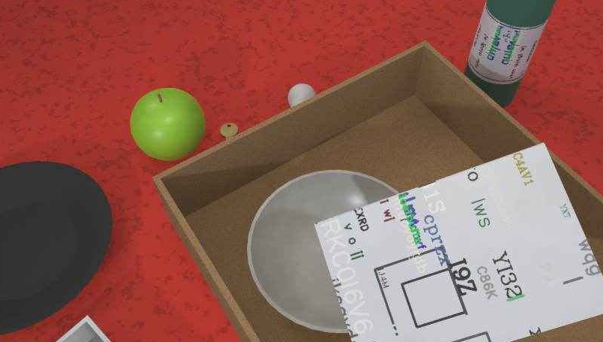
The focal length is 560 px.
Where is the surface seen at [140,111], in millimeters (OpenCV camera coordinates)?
(-153, -56, 535)

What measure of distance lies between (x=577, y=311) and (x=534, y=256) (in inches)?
1.76

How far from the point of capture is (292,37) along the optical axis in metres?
0.680

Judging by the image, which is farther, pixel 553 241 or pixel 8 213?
pixel 8 213

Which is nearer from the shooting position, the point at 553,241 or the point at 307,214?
the point at 553,241

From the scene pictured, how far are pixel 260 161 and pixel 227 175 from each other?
1.41 inches

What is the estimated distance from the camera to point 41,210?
1.777 feet

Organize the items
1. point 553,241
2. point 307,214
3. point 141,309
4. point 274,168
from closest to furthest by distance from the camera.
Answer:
point 553,241, point 141,309, point 307,214, point 274,168

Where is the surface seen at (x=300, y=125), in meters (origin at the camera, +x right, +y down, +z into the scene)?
(-0.001, -0.044, 0.536)

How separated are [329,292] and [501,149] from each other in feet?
0.701

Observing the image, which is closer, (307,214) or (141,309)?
(141,309)

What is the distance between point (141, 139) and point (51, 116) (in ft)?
0.480

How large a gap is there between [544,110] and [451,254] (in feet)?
0.935

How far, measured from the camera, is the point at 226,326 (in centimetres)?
47.8

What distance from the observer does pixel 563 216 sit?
1.286 ft

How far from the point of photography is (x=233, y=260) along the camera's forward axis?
509mm

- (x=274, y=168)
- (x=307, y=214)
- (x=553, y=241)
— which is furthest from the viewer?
(x=274, y=168)

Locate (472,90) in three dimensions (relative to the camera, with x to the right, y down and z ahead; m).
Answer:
(0.162, -0.076, 0.529)

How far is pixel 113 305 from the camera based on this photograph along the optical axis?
490 mm

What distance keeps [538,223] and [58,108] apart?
50.2cm

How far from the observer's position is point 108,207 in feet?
1.707

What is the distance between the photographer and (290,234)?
512 mm

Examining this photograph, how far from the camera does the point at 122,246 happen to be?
523mm
